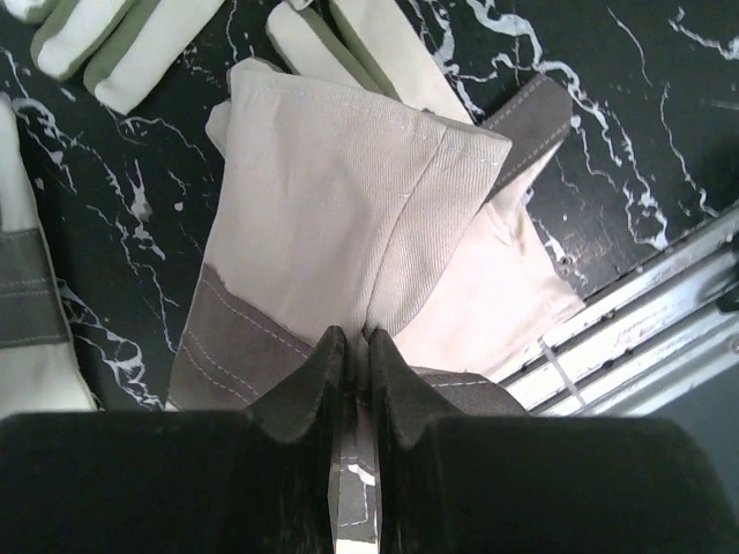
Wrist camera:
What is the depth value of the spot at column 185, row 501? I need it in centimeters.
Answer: Approximately 3.0cm.
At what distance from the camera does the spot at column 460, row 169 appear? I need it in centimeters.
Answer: It's about 13.3cm away.
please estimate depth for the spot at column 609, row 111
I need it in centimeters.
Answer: Roughly 28.1cm from the viewpoint.
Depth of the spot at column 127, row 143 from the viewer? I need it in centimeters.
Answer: Roughly 28.4cm.
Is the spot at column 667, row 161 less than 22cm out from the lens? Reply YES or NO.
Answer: NO
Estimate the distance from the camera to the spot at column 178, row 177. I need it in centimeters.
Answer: Close to 28.7cm.
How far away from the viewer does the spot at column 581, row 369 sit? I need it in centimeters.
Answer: The camera is 30.8cm from the spot at column 581, row 369.
